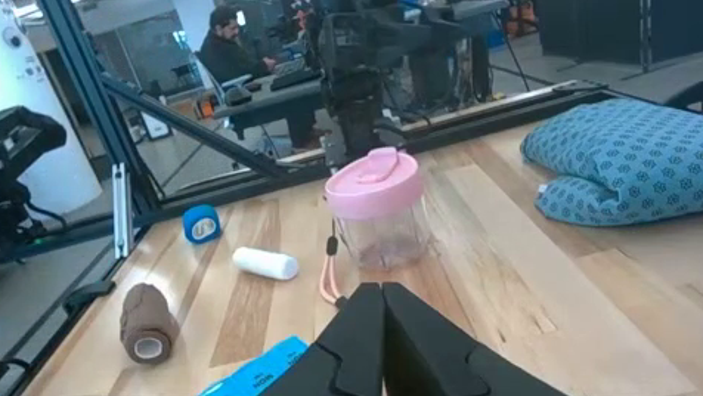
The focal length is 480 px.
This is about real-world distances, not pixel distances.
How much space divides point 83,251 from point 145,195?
0.180m

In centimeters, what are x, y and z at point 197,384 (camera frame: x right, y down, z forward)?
(-12.3, 14.9, 37.0)

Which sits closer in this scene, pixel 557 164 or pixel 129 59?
pixel 557 164

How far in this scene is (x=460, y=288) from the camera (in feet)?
1.322

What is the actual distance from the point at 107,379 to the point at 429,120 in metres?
0.606

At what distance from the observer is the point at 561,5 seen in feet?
13.776

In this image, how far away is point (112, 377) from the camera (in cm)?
40.5

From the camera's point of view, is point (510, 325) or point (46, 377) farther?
point (46, 377)

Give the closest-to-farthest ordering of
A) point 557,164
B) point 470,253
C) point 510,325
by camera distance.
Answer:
point 510,325 < point 470,253 < point 557,164

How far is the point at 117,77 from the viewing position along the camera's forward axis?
718mm

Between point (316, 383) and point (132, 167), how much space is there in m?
0.759

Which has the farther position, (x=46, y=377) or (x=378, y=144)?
(x=378, y=144)

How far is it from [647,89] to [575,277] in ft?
11.916

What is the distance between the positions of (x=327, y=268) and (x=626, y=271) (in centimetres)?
26.6

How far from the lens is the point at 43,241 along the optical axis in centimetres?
79.7

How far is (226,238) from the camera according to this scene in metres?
0.634

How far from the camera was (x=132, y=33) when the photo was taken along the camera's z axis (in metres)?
4.073

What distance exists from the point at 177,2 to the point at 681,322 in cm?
443.3

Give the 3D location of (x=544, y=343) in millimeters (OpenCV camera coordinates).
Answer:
(131, 99, 324)

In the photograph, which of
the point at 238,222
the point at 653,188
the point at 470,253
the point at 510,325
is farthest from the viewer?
the point at 238,222

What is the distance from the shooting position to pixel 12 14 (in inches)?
139.48

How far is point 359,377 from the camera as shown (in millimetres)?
62

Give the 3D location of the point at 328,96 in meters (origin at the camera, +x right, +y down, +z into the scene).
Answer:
(-0.035, -0.150, 0.719)
